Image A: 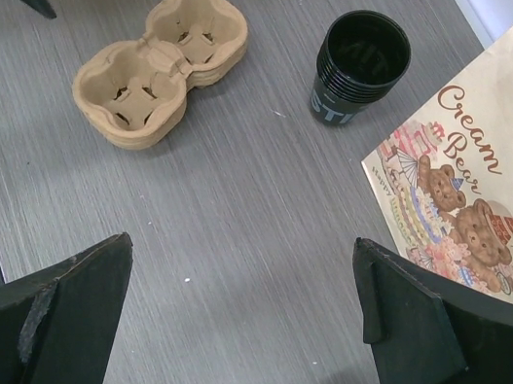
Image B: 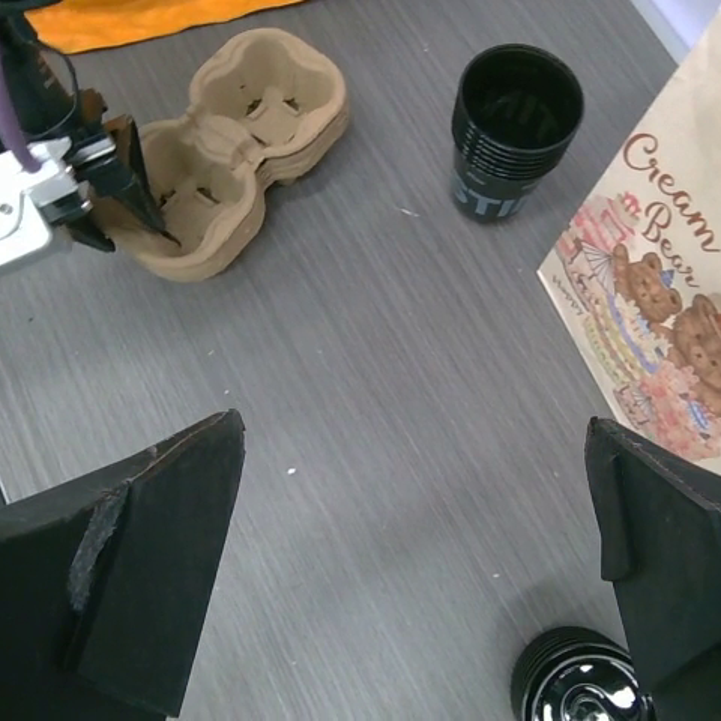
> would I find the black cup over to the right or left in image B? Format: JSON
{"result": "right"}
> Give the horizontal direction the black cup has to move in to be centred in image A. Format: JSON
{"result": "left"}
